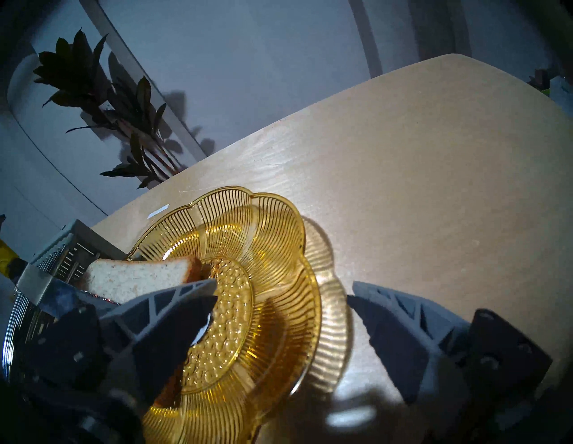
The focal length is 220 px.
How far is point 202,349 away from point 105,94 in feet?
5.34

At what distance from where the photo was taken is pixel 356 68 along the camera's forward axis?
1214 millimetres

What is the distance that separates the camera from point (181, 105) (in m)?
1.45

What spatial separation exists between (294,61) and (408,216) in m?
1.39

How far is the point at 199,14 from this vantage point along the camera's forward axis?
3.475ft

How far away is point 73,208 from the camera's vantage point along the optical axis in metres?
1.73

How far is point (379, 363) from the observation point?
98 millimetres

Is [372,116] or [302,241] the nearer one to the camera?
[302,241]

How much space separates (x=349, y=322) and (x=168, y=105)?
1.80 meters

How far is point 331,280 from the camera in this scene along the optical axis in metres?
0.14

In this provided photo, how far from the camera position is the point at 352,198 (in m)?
0.17

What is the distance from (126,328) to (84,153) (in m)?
2.25

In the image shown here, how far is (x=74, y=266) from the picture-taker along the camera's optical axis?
7.28 inches

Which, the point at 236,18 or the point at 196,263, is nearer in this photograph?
the point at 196,263

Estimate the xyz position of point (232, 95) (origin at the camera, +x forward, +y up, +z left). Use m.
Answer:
(1.433, 0.878, 0.351)

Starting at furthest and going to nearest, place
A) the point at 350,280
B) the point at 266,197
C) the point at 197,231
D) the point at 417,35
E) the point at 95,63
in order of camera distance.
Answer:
1. the point at 417,35
2. the point at 95,63
3. the point at 197,231
4. the point at 266,197
5. the point at 350,280

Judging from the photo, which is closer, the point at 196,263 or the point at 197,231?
the point at 196,263

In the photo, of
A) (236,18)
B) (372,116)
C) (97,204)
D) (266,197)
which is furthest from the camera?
(97,204)

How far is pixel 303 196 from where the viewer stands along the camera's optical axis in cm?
20.1

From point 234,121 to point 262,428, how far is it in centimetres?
173.5

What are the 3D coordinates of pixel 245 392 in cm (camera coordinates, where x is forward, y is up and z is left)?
(10.7, -9.2, 2.0)

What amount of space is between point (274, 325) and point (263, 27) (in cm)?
144.3

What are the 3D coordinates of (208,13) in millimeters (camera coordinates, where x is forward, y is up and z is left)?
(1060, 1248, 450)
